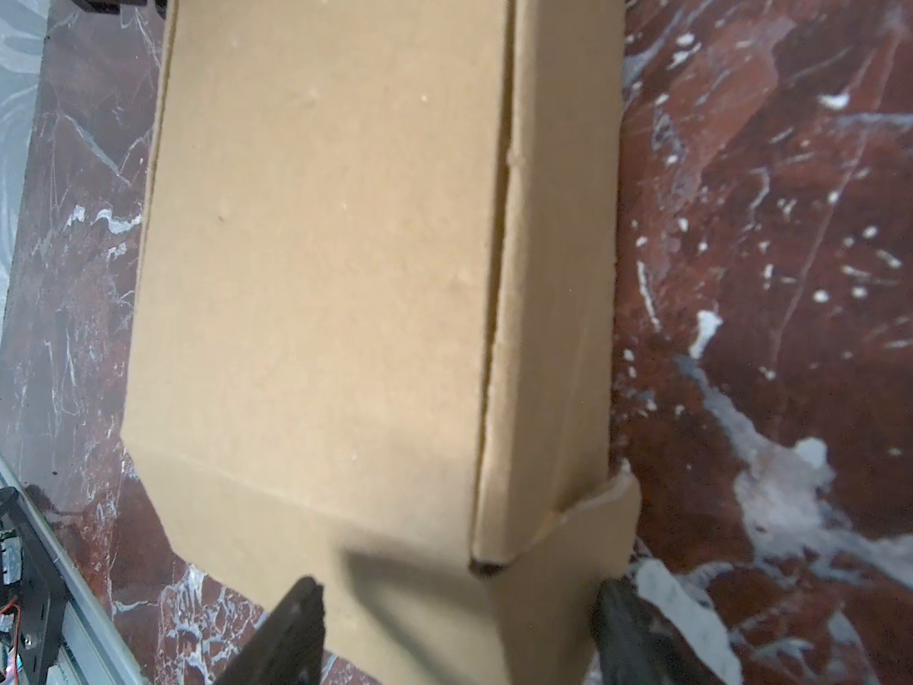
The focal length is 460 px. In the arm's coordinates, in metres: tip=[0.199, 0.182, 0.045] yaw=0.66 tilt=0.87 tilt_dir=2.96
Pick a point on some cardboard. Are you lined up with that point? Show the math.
Cardboard: pixel (367, 428)
Going straight down, the gripper lands at: (447, 600)
Offset right in the image ≈ -0.009 m
Offset up in the image ≈ 0.032 m
Image right, in the arm's axes = (cos(yaw), sin(yaw)) = (cos(0.66), sin(0.66)) = (0.790, 0.613)
Image up, in the arm's axes = (-sin(yaw), cos(yaw)) = (-0.613, 0.790)
Move = offset right × image right + offset up × image up = -0.009 × (0.790, 0.613) + 0.032 × (-0.613, 0.790) = (-0.027, 0.020) m
Goal = tip + move = (0.199, 0.182) + (-0.027, 0.020) = (0.172, 0.202) m
Length of the move = √((-0.027)² + 0.020²) = 0.034 m
Lined up (within 0.02 m)? 0.034 ≥ 0.02, so no
